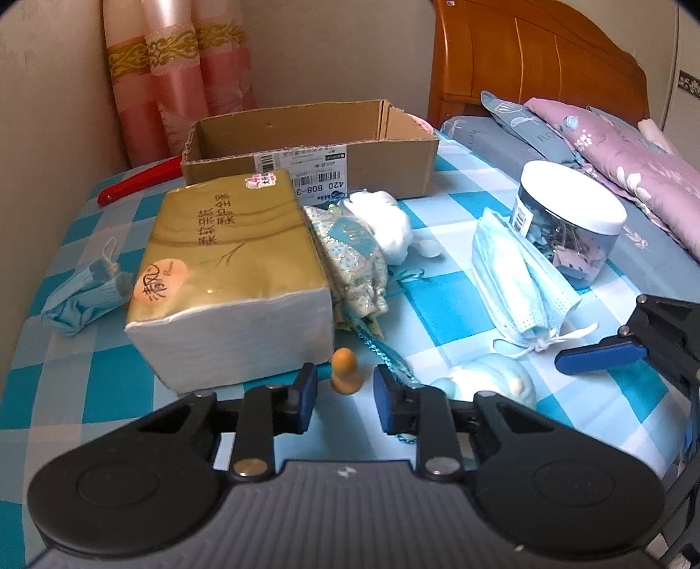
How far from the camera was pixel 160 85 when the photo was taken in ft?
1.257

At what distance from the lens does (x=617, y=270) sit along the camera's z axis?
9.61 inches

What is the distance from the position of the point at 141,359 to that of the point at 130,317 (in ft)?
0.232

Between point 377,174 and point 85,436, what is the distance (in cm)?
30.4

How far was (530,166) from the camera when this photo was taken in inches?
8.95

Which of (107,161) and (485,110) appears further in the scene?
(485,110)

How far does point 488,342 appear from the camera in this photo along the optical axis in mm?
189

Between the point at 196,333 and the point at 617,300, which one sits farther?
the point at 617,300

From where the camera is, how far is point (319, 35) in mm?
843

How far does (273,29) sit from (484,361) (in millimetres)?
1149

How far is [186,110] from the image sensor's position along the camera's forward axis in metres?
0.422

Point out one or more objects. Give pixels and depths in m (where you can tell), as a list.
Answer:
- red handle (140, 181): 0.339 m
- open cardboard box (315, 140)
- tissue pack (231, 272): 0.141 m
- small orange peg-shaped toy (345, 372): 0.154 m
- patterned drawstring pouch (354, 258): 0.180 m

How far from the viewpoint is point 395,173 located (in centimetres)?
28.3

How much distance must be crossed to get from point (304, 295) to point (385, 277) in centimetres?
7.0

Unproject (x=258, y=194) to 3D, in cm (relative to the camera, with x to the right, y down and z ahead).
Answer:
(-5.4, -6.2, 19.1)

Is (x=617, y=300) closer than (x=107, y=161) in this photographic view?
Yes

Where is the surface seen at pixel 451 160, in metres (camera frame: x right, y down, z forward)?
(0.143, -0.182, 0.400)

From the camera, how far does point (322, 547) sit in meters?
0.038
